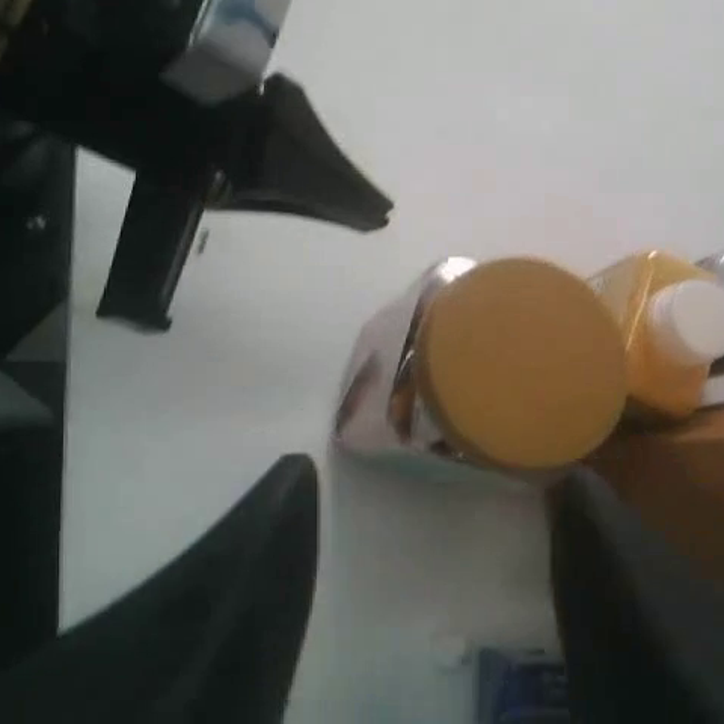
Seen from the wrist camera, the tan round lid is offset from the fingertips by 3.2 centimeters right.
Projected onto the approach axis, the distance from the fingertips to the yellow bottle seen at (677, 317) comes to 22.1 centimeters.
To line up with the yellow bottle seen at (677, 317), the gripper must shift right.
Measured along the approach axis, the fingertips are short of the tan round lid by 17.9 centimeters.
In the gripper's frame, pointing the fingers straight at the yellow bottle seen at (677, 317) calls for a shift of 10.9 centimeters right and 4.3 centimeters down.
